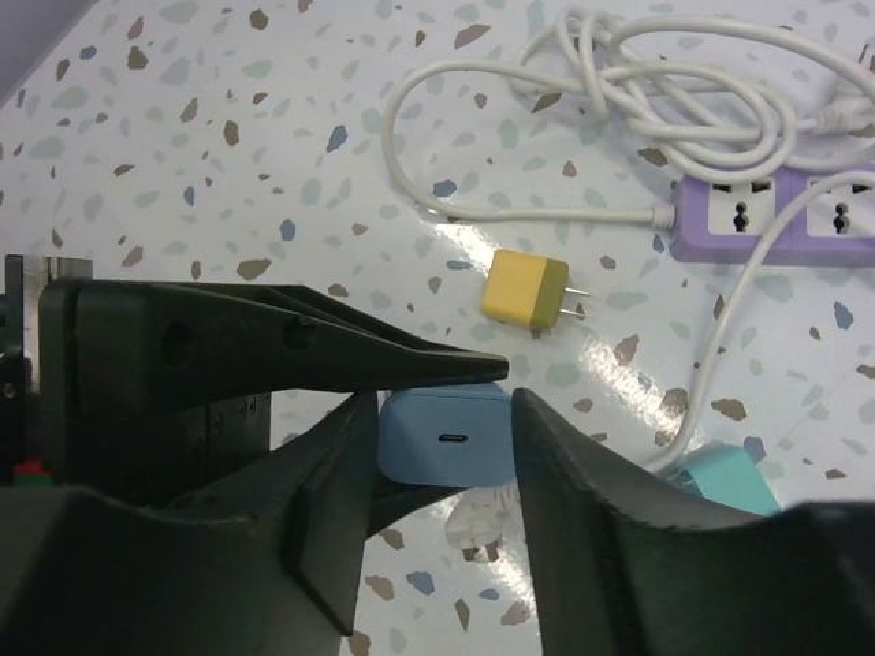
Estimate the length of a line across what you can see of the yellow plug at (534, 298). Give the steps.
Real size ≈ 4.0 cm
Opposite edges: (528, 325), (544, 257)
Size in pixels = √((544 − 528)² + (325 − 257)²) = 70 px
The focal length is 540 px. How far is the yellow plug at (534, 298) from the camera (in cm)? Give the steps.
Depth = focal length × real size / size in pixels = 540 × 4.0 / 70 = 30.9 cm
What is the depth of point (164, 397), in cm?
9.3
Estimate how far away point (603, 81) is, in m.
0.298
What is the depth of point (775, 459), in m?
0.300
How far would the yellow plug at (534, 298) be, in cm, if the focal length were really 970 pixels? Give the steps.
Depth = focal length × real size / size in pixels = 970 × 4.0 / 70 = 55.4 cm
